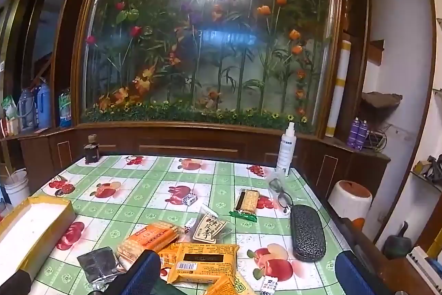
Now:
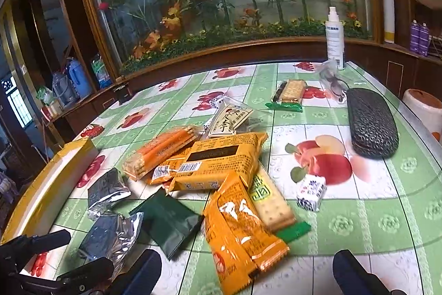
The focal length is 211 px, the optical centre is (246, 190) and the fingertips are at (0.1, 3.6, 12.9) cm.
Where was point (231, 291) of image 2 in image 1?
out of view
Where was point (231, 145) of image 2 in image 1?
[217, 254]
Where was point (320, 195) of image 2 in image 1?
[275, 289]
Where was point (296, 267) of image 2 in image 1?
out of view
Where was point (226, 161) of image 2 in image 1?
[217, 266]
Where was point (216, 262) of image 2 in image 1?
out of view
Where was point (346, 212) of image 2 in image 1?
out of view
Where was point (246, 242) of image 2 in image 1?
out of view
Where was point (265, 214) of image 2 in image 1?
out of view
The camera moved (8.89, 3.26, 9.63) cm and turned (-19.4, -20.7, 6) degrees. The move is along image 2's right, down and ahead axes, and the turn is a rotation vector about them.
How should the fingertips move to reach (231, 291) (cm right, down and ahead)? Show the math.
Match in image 1: out of view, so can't triangulate
Estimated depth ≈ 14.3 cm
Right of the camera ≈ -1.2 cm
Down from the camera ≈ 7.4 cm
From the fingertips = (right, down, depth) − fingertips = (-1.2, 7.4, 14.3) − (0.1, 3.6, 12.9) = (-1.3, 3.8, 1.4) cm
Would closing now pinch that exact spot? no
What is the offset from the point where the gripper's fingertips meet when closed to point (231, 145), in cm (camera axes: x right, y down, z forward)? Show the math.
Match in image 1: (217, 254)
Lens distortion: small
Without the rotation = (217, 254) rotated by (19.4, 20.7, -6) degrees = (297, 179)
Parallax in x = 297 − 231 = 66 px
Pixels from centre = 297 − 246 = 51 px
Depth = (focal length × move right − pixels from centre × move ahead) ÷ parallax = (211 × 8.89 − 51 × 9.63) ÷ 66 = (1875.79 − 491.13) ÷ 66 = 1384.66 ÷ 66 = 21.0 cm
Right of the camera = (x − centre x) × depth ÷ focal length = (231 − 246) × 21.0 ÷ 211 = -1.5 cm
Down from the camera = (y − centre y) × depth ÷ focal length = (145 − 190) × 21.0 ÷ 211 = -4.5 cm
From the fingertips = (right, down, depth) − fingertips = (-1.5, -4.5, 21.0) − (0.1, 3.6, 12.9) = (-1.6, -8.1, 8.1) cm
Would closing now pinch that exact spot? no
